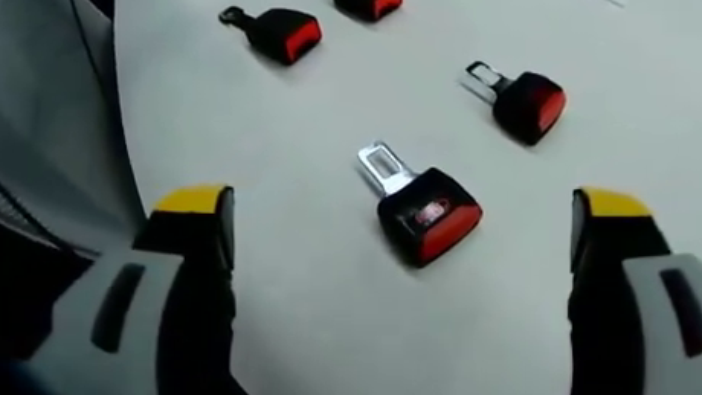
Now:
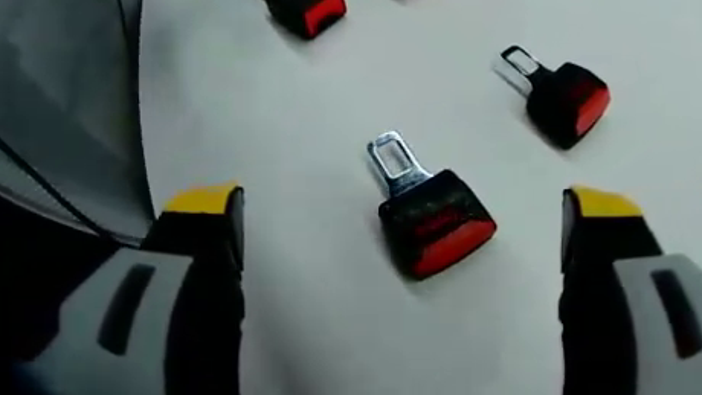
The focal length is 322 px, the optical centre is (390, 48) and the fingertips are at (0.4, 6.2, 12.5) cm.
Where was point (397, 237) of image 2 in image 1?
[394, 229]
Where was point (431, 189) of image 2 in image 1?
[421, 186]
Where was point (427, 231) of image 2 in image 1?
[422, 221]
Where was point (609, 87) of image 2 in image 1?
[564, 90]
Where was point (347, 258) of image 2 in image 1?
[345, 255]
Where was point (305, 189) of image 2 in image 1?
[301, 197]
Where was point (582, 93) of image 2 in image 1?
[541, 97]
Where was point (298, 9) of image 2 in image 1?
[278, 37]
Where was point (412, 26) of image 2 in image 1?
[383, 49]
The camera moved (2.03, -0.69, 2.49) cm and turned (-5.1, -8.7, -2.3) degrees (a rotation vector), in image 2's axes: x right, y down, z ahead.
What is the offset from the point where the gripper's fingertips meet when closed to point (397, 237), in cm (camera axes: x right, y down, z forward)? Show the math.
In image 1: (394, 229)
Lens distortion: significant, but it mostly cancels in the depth
Corrected for the turn = (394, 229) rotated by (5.1, 8.7, 2.3) degrees = (436, 196)
Parallax in y = 196 - 237 = -41 px
Pixels from centre = 196 - 48 = 148 px
Depth = (focal length · move down - pixels from centre · move ahead) / parallax = (322 · (-0.69) - 148 · 2.49) / (-41) = (-222.18 - 368.52) / (-41) = -590.7 / (-41) = 14.4 cm
Right of the camera ≈ 0.4 cm
Down from the camera ≈ 9.6 cm
Offset = (right, down, depth) - fingertips = (0.4, 9.6, 14.4) - (0.4, 6.2, 12.5) = (0.0, 3.4, 1.9) cm
Would closing now pinch that exact spot? no
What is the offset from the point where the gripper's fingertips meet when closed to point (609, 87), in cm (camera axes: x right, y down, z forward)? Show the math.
In image 1: (564, 90)
Lens distortion: too large to triangulate
Depth by eye ≈ 21.0 cm
Right of the camera ≈ 17.3 cm
Down from the camera ≈ 3.1 cm
Offset = (right, down, depth) - fingertips = (17.3, 3.1, 21.0) - (0.4, 6.2, 12.5) = (16.9, -3.1, 8.5) cm
Would closing now pinch that exact spot? no
